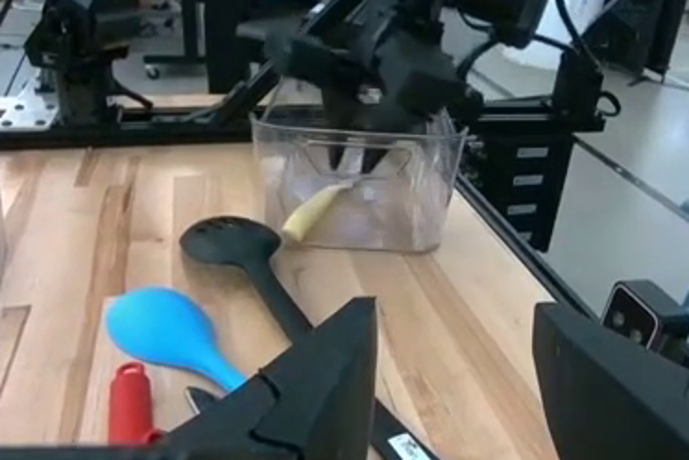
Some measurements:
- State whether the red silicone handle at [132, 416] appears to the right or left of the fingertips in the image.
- left
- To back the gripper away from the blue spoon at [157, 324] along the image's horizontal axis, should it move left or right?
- right
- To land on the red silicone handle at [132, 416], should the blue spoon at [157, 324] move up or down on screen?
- down
